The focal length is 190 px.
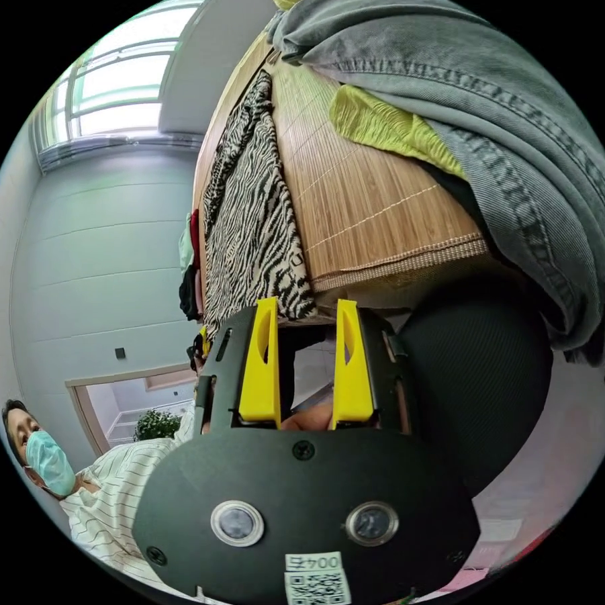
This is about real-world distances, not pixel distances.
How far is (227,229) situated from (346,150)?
315 millimetres

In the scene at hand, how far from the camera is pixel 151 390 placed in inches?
118.31

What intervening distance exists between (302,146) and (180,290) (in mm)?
1131

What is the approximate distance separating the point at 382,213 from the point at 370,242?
0.82 inches

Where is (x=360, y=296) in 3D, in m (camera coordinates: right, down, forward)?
(0.051, -0.006, 0.160)

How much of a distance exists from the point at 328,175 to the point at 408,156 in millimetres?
78

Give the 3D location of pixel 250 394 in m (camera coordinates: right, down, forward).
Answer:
(-0.020, 0.035, 0.065)

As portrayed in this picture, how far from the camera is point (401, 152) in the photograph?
8.1 cm

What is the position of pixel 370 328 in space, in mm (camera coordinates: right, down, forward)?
(35, 13, 91)

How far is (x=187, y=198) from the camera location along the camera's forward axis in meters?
1.534

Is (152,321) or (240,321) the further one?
(152,321)

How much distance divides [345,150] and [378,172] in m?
0.046

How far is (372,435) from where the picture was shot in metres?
0.045

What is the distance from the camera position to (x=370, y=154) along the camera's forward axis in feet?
0.347

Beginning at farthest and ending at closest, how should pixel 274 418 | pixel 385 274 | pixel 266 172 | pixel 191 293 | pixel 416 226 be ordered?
pixel 191 293, pixel 266 172, pixel 385 274, pixel 416 226, pixel 274 418

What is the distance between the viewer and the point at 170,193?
56.38 inches

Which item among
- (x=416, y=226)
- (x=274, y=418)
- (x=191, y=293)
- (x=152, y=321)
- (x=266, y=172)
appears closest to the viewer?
(x=274, y=418)

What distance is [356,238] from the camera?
0.128 meters

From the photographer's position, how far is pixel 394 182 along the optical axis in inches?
3.80

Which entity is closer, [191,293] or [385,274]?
[385,274]

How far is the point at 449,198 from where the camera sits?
0.232 feet

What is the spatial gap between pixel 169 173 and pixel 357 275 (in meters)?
2.319

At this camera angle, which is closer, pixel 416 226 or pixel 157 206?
pixel 416 226
